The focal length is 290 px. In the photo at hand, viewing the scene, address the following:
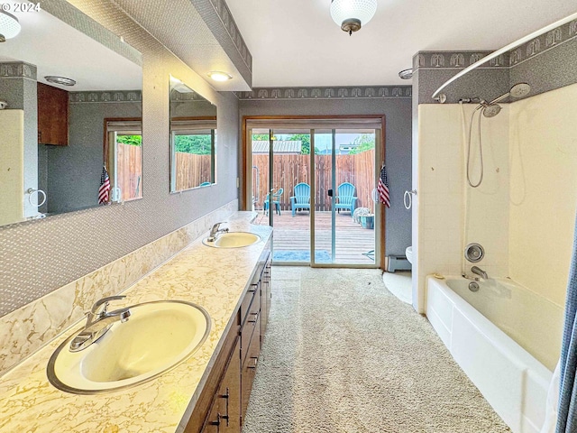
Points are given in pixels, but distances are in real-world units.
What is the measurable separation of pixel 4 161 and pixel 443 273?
123 inches

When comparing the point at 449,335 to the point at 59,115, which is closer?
the point at 59,115

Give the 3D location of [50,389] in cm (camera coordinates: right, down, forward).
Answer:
(-58, 42, 71)

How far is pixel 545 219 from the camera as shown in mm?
2369

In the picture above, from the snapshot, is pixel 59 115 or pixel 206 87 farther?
pixel 206 87

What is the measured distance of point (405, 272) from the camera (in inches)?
161

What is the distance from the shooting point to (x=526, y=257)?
2.60 meters

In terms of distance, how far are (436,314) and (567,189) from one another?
4.48 feet

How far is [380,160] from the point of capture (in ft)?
13.6

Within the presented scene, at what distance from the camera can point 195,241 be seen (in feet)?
7.36

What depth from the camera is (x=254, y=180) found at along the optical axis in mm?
4375

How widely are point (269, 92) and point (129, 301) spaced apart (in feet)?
11.7

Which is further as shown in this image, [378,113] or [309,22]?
[378,113]

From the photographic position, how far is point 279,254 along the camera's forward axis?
4.55m

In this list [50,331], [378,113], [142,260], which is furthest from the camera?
[378,113]

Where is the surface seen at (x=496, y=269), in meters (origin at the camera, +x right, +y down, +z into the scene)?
(2.00, 0.51, 2.80)

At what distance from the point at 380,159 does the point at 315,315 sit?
2416 mm

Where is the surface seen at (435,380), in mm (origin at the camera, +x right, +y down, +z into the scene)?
(984, 1093, 1943)

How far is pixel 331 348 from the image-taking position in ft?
7.55

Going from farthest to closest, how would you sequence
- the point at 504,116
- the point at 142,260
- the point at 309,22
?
1. the point at 504,116
2. the point at 309,22
3. the point at 142,260

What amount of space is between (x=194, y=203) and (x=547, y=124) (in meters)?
2.90

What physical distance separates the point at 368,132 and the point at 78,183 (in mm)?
3802

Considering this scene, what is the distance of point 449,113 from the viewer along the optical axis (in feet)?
9.00
